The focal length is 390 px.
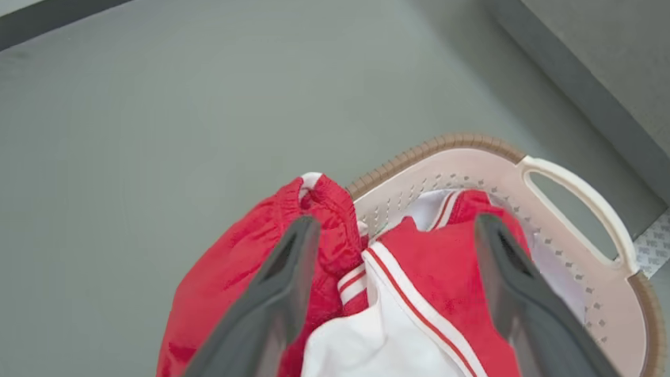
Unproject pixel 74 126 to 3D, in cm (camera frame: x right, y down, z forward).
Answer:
(-29.0, -7.0, 47.0)

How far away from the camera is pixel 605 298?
27.2cm

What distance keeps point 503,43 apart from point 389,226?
336mm

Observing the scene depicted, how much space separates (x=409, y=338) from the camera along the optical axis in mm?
247

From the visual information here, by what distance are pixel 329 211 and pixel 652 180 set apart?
369 mm

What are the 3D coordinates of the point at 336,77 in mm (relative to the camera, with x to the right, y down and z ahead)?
(4, -141, 493)

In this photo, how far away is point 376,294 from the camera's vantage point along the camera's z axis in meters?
0.257

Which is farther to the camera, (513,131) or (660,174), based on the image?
(513,131)

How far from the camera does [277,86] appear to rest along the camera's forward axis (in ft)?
1.603

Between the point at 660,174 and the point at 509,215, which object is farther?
the point at 660,174

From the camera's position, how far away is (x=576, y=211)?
41.9cm

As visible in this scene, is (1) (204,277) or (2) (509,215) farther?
(2) (509,215)

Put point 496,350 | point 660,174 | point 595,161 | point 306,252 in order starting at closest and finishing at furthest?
point 306,252
point 496,350
point 660,174
point 595,161

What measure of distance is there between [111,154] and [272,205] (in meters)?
0.292

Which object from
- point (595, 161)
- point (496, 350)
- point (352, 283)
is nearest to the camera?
point (496, 350)

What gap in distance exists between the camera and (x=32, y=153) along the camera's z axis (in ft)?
1.502

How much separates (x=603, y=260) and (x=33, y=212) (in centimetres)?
53.9

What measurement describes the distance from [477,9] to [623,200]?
329 mm

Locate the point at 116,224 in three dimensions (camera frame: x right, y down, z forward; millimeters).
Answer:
(-223, 37, 426)

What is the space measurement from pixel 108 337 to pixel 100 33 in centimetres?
37.0

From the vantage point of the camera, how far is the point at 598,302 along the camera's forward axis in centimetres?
28.0

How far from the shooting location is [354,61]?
0.502 metres

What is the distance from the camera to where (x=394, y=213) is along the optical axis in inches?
13.41
